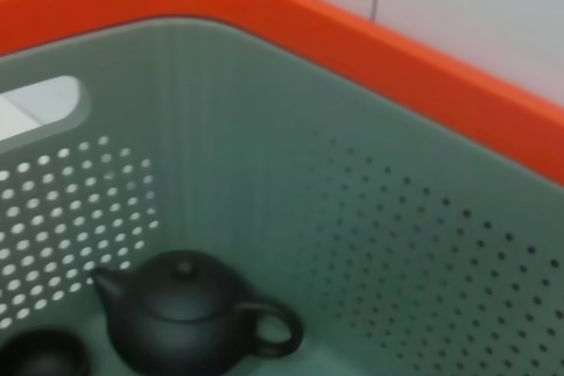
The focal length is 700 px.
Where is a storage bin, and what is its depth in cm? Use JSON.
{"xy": [450, 227], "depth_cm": 30.0}
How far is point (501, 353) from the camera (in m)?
0.32
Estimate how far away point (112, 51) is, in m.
0.32
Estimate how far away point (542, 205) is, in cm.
26.5
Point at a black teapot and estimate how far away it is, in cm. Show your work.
Position in the image: (183, 314)
Opposite edges: (108, 335), (262, 299)
Apparent span = sqrt((262 - 108)^2 + (335 - 299)^2) = 158 px
Physical span: about 8.7 cm
Distance from the camera = focal length * physical span / apparent span = 700 * 8.7 / 158 = 38.5 cm
